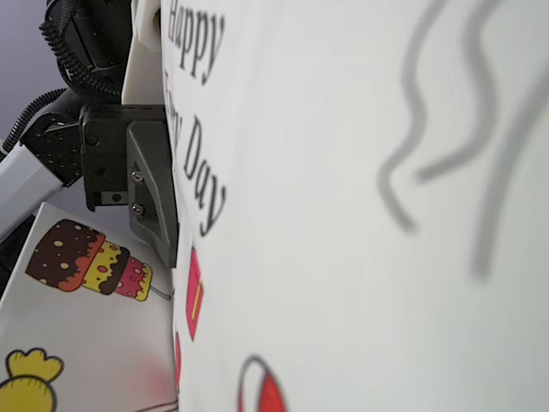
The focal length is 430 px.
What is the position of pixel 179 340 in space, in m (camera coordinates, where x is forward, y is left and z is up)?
(0.127, 0.029, -0.039)

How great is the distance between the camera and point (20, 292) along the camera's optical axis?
11.5cm

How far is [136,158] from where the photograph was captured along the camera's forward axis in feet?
0.62

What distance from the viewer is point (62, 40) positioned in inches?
9.09

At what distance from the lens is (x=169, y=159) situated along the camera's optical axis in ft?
0.61

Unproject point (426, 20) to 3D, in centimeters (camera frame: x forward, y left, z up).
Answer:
(4.9, -1.5, 1.8)

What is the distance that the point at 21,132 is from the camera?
314 mm

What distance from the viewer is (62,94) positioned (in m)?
0.30

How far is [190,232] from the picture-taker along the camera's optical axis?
0.12 metres

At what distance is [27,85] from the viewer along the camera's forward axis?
2.124ft

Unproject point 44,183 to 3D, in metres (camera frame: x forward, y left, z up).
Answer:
(0.330, 0.194, 0.019)

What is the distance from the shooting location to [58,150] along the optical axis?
0.31 meters
